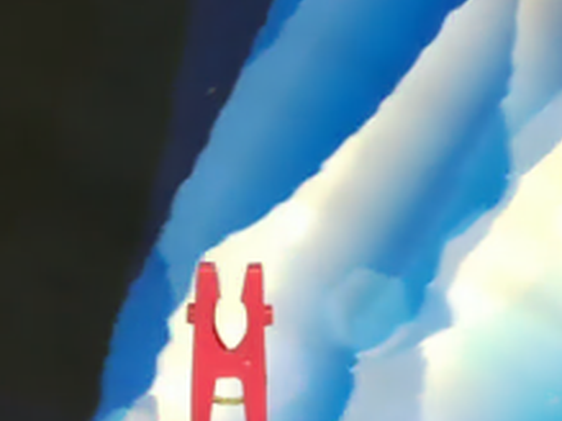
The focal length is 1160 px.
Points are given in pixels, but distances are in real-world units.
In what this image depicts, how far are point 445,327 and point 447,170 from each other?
4.8 centimetres

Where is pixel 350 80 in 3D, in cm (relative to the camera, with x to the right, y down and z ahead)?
(2.1, -3.9, 34.7)

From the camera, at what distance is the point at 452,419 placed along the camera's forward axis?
36.5cm

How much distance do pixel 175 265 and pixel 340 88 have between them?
7.3 cm

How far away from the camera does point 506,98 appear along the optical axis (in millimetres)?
353

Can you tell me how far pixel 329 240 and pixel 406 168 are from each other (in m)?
0.032

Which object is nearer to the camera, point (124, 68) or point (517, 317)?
point (124, 68)

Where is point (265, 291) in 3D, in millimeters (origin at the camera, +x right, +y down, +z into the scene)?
(-5, 25, 354)

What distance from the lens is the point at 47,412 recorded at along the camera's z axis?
35.2cm

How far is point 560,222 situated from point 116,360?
14.2cm

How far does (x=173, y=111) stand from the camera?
0.343 m

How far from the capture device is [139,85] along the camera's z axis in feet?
1.120

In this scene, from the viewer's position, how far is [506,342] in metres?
0.364

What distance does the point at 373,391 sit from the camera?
362mm

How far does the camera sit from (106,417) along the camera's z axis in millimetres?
354

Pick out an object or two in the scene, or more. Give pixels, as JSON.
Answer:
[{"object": "clamp", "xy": [227, 358]}]
